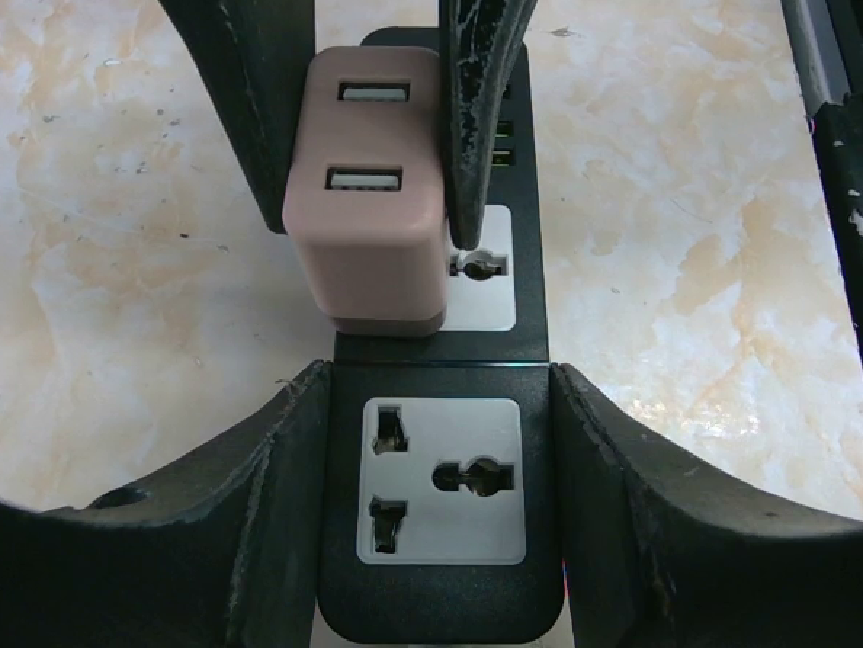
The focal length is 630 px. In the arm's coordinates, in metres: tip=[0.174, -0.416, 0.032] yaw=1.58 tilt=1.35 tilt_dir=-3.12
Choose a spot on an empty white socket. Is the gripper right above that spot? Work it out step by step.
Empty white socket: pixel (440, 478)
Going straight down, the gripper lands at: (443, 380)
Offset right in the image ~ 0.000 m
Offset up in the image ~ -0.024 m
Image right, in the arm's axes = (cos(yaw), sin(yaw)) = (cos(1.58), sin(1.58)) = (-0.009, 1.000)
Image up, in the arm's axes = (-sin(yaw), cos(yaw)) = (-1.000, -0.009)
Move = offset right * image right + offset up * image up = 0.000 * (-0.009, 1.000) + (-0.024) * (-1.000, -0.009) = (0.024, 0.000) m
New position = tip + move = (0.174, -0.416) + (0.024, 0.000) = (0.198, -0.416) m
Length of the move = sqrt(0.024**2 + 0.000**2) = 0.024 m
Lined up (within 0.02 m)? 0.024 >= 0.02, so no
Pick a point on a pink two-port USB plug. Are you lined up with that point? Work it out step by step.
Pink two-port USB plug: pixel (369, 227)
Going straight down, the gripper lands at: (443, 380)
Offset right in the image ~ -0.009 m
Offset up in the image ~ 0.003 m
Image right, in the arm's axes = (cos(yaw), sin(yaw)) = (cos(1.58), sin(1.58)) = (-0.009, 1.000)
Image up, in the arm's axes = (-sin(yaw), cos(yaw)) = (-1.000, -0.009)
Move = offset right * image right + offset up * image up = -0.009 * (-0.009, 1.000) + 0.003 * (-1.000, -0.009) = (-0.003, -0.009) m
New position = tip + move = (0.174, -0.416) + (-0.003, -0.009) = (0.171, -0.425) m
Length of the move = sqrt((-0.003)**2 + (-0.009)**2) = 0.009 m
Lined up (within 0.02 m)? 0.009 < 0.02, so yes
